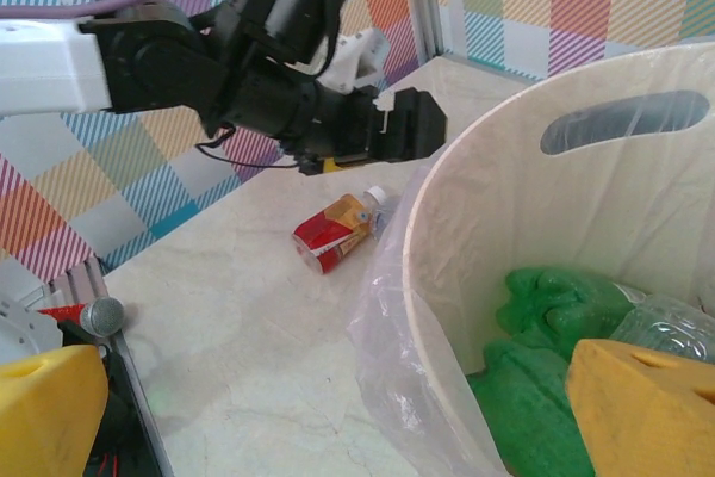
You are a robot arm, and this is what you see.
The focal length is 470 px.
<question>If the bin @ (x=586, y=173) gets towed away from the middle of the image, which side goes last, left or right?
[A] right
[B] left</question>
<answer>B</answer>
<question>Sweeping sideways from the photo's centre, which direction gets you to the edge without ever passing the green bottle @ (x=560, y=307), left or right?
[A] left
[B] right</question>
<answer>A</answer>
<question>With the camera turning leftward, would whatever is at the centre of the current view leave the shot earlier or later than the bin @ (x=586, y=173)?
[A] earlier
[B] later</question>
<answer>B</answer>
